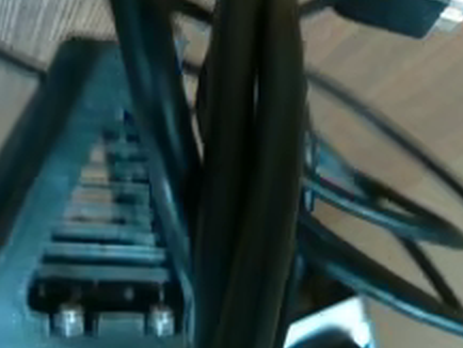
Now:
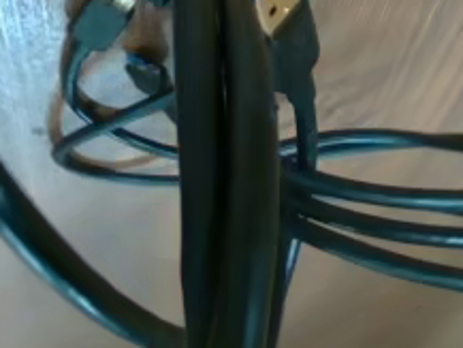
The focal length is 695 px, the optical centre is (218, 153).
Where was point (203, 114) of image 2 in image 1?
on the gripper
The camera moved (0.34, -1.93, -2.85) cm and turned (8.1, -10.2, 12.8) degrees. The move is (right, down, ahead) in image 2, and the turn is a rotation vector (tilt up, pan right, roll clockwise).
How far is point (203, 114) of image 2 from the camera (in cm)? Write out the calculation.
Match in image 1: it moves with the camera, so can't triangulate
Estimated depth ≈ 8.5 cm
